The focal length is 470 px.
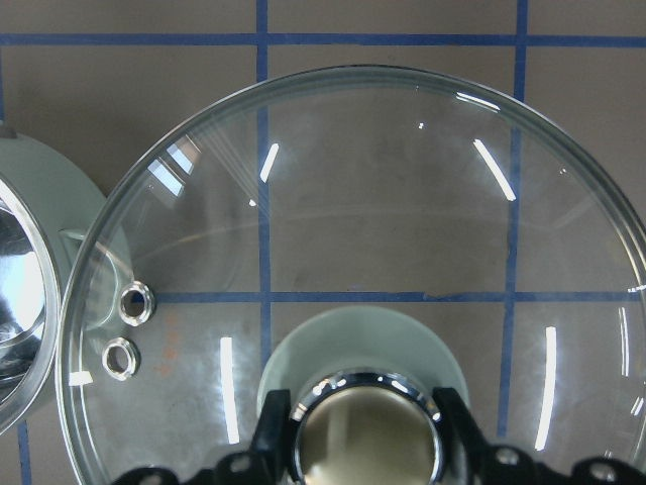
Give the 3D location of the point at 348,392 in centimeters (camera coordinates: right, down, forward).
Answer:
(0.6, 4.5, 13.8)

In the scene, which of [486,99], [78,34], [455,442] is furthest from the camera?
[78,34]

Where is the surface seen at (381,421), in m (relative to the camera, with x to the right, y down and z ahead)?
(0.015, 0.053, 0.135)

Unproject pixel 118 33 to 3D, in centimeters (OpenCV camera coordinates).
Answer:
(-18.9, -18.5, 41.8)

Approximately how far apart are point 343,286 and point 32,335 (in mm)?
281

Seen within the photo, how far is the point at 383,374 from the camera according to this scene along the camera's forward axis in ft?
0.472

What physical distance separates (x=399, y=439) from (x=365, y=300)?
0.317 m

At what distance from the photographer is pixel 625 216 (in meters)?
0.215

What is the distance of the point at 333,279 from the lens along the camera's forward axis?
1.463ft

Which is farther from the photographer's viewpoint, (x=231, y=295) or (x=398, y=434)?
(x=231, y=295)

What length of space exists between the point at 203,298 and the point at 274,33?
0.247 meters

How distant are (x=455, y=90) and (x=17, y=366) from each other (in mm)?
416

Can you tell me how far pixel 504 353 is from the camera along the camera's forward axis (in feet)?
1.509

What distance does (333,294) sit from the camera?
1.469 feet

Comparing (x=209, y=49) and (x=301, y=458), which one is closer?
(x=301, y=458)

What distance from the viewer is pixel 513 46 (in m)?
0.426

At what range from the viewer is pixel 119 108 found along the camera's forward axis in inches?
16.77

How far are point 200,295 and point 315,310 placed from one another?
0.141m

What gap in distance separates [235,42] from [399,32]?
148 mm

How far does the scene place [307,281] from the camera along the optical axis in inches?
17.48

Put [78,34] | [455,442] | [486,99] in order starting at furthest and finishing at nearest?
[78,34], [486,99], [455,442]

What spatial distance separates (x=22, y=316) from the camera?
1.351 ft

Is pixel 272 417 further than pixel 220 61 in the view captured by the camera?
No
